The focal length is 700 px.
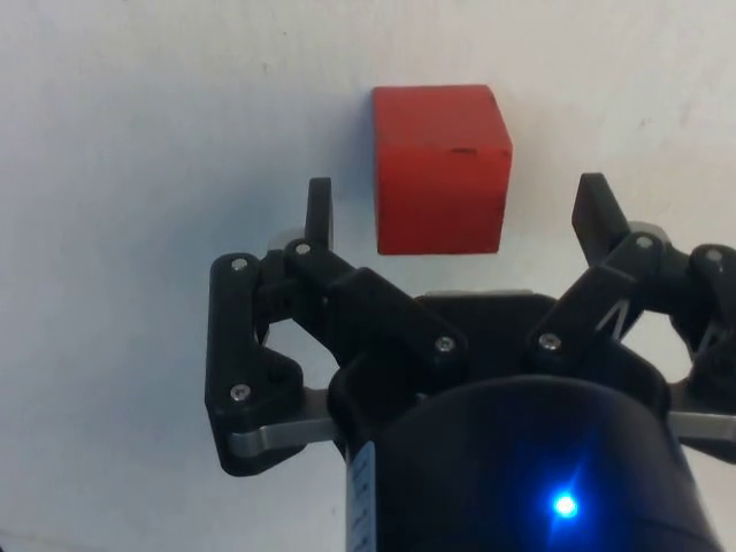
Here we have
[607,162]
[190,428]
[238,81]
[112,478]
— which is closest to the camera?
[238,81]

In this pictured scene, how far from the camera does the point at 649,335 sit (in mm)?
380

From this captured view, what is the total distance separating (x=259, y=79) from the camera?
0.932 ft

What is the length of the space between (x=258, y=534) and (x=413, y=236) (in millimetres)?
318

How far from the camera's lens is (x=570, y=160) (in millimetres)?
311

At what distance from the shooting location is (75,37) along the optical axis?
272 millimetres

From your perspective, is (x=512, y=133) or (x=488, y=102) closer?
(x=488, y=102)

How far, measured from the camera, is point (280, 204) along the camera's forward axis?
0.322 meters

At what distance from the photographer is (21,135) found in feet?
0.976

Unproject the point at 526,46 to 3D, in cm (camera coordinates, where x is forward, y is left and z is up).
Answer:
(27.8, -6.1, 9.6)

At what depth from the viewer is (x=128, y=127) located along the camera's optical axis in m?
0.296

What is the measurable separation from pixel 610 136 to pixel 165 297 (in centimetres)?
22.5

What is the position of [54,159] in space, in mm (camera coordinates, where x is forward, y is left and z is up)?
(305, 137, 56)

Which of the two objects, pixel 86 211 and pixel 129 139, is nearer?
pixel 129 139

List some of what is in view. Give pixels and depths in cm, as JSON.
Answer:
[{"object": "red cube", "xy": [441, 165], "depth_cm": 25.1}]

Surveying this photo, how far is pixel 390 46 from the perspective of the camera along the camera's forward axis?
27.6 cm

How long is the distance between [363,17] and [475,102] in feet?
0.176

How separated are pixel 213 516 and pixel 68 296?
0.681 ft
